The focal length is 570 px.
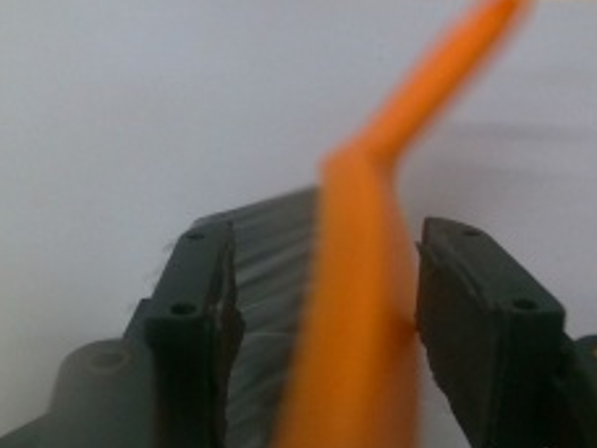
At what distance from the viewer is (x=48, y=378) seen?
0.167m

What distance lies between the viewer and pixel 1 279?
0.198 metres

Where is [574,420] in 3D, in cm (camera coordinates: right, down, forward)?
(3.2, 2.3, 6.7)

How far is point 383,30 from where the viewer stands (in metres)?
0.317

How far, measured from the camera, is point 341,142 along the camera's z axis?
0.243 metres

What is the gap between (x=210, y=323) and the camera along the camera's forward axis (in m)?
0.074

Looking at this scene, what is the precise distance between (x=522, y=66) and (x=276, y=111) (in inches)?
4.74

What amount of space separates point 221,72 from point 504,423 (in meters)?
0.253

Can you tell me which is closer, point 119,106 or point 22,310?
point 22,310

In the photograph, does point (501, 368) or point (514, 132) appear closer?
point (501, 368)

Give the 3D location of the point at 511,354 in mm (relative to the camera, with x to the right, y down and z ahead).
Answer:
(27, 17, 73)

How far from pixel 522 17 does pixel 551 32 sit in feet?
0.067

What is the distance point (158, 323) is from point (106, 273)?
133 mm

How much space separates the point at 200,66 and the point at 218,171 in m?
0.094

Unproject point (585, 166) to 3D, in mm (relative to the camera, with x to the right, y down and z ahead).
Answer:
(109, -22, 221)

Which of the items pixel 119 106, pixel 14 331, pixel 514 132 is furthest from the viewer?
pixel 119 106

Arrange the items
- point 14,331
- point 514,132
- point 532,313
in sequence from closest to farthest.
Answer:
1. point 532,313
2. point 14,331
3. point 514,132

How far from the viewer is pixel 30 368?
17.0cm

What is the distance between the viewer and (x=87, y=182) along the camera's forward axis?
0.772 feet

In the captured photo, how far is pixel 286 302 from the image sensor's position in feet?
0.578

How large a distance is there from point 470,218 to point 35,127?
204 mm

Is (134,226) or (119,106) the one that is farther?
(119,106)

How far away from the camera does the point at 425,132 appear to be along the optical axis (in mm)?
243
